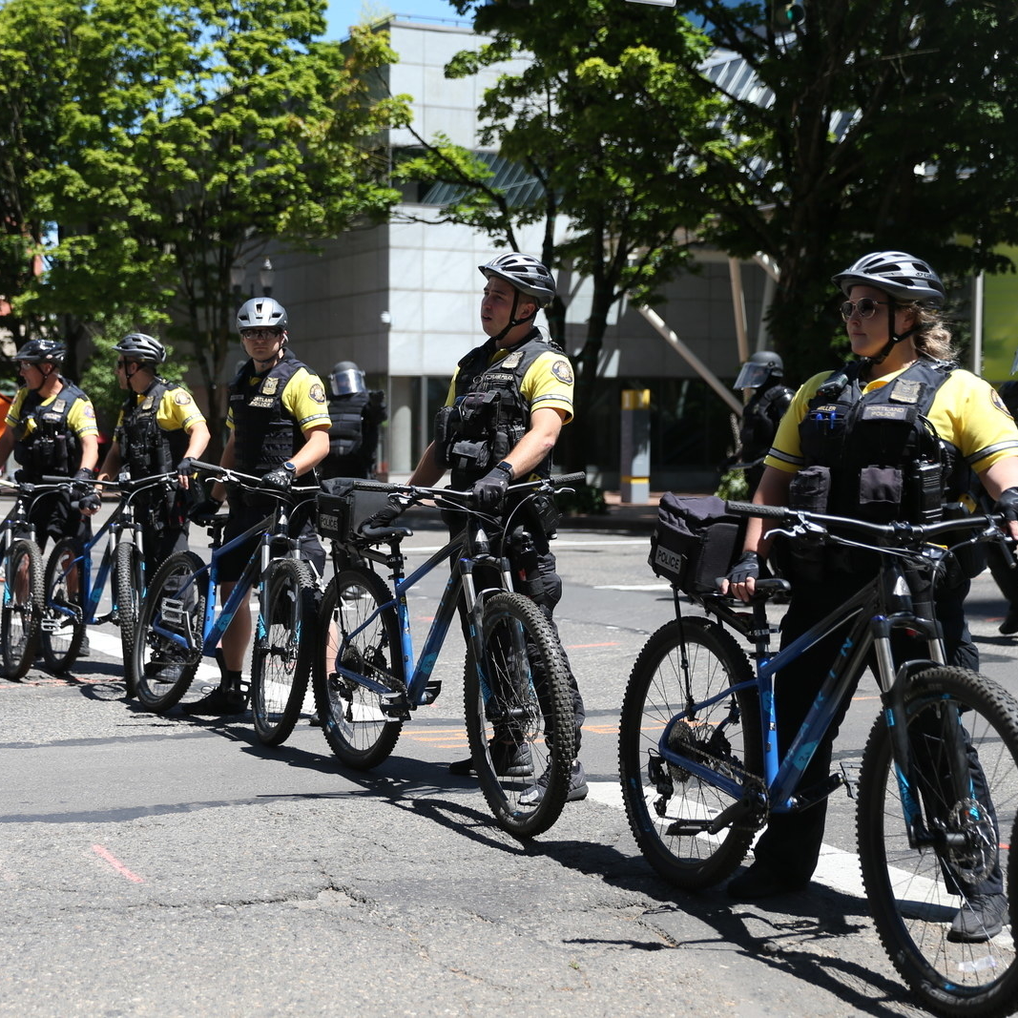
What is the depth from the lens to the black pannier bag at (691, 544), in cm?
485.9
